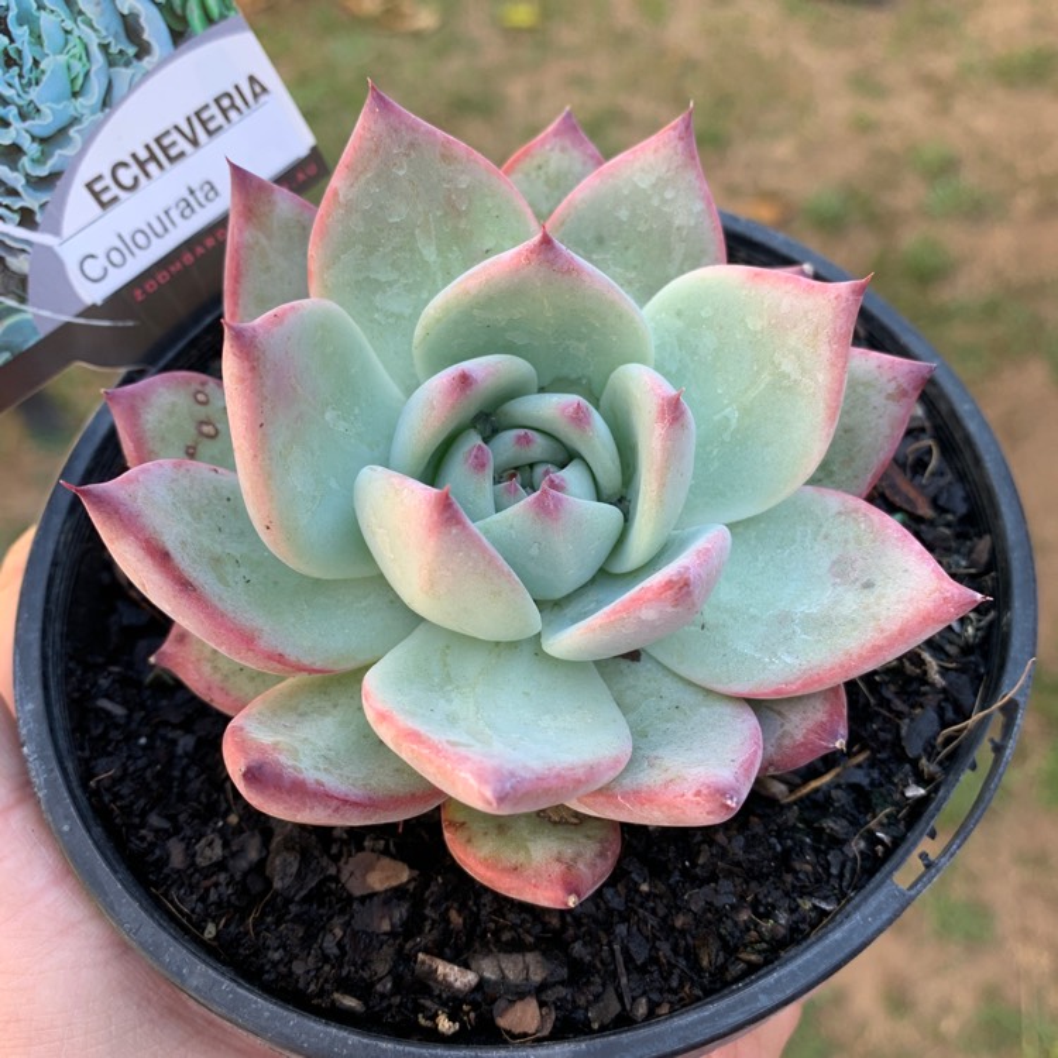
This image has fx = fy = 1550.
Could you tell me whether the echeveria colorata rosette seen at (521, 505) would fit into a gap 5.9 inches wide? yes
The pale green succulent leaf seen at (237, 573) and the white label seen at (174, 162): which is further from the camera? the white label
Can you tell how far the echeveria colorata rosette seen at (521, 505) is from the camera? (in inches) 7.3 inches
